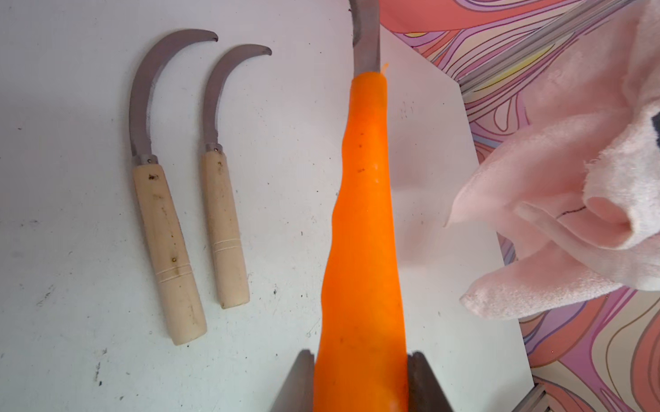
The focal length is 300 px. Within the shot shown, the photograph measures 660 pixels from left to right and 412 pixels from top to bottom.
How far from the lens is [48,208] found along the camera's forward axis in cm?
21.3

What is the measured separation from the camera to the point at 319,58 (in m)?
0.436

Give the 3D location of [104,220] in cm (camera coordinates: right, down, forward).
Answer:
(-16.0, 0.9, 22.9)

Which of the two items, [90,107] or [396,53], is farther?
[396,53]

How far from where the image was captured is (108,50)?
261 mm

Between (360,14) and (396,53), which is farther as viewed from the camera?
(396,53)

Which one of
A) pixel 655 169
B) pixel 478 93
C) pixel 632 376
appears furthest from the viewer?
pixel 478 93

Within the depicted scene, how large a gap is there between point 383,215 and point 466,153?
0.686m

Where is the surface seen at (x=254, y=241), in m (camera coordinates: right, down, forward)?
(-0.071, 0.032, 0.299)

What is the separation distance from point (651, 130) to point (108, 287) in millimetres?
410

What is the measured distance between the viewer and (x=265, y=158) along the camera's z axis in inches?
13.03

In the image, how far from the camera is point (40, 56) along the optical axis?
9.12 inches

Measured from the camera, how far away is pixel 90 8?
0.856 ft

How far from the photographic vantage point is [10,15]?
0.228 metres

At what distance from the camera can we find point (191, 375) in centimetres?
23.9

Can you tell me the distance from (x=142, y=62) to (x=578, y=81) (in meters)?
0.387

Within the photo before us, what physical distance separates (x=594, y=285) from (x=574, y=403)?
1.854 ft

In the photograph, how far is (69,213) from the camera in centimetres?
21.9

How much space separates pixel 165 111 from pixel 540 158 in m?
0.347

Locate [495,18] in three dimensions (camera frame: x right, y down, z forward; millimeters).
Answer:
(377, -399, 641)

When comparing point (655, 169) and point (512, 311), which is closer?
point (655, 169)

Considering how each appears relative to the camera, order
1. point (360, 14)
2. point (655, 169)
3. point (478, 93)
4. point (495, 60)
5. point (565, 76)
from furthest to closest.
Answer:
point (478, 93) → point (495, 60) → point (565, 76) → point (655, 169) → point (360, 14)

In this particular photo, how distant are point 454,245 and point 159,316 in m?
0.476
